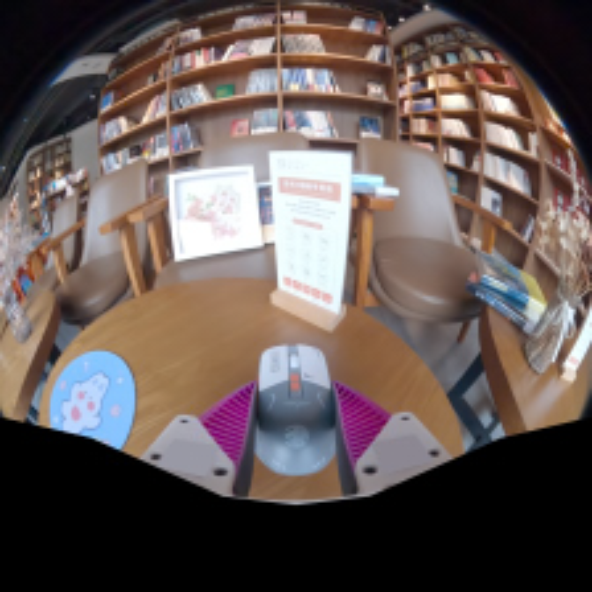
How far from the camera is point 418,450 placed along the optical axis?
0.216 feet

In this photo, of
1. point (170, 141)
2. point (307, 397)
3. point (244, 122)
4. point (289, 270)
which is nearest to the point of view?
point (307, 397)

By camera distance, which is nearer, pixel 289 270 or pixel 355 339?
pixel 355 339

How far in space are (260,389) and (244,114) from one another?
2.04 meters

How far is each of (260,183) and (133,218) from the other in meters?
0.45

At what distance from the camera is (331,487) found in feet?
0.47

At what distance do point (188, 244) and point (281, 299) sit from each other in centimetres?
47.7

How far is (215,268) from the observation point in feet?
2.03

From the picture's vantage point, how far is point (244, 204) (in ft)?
2.29

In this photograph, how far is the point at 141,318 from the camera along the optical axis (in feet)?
1.05

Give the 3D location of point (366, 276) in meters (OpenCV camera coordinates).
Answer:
(0.211, -0.057, 0.675)

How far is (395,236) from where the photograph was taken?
2.710 feet

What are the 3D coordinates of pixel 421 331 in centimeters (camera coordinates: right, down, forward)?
(65.5, 19.2, 107.3)

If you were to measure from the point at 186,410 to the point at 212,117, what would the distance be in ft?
6.82

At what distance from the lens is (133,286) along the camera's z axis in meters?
0.67

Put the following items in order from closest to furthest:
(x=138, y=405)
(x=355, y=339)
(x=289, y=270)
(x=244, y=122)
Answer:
(x=138, y=405) < (x=355, y=339) < (x=289, y=270) < (x=244, y=122)

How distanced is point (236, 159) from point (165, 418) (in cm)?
86.1

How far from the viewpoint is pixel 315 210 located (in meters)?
0.24

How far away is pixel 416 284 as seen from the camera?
0.56 m

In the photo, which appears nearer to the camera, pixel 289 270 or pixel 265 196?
pixel 289 270

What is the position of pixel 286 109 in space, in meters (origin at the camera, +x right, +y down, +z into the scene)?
(-0.074, -1.462, 1.381)

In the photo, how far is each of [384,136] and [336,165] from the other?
192.1 centimetres

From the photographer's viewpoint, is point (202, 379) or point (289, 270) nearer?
point (202, 379)
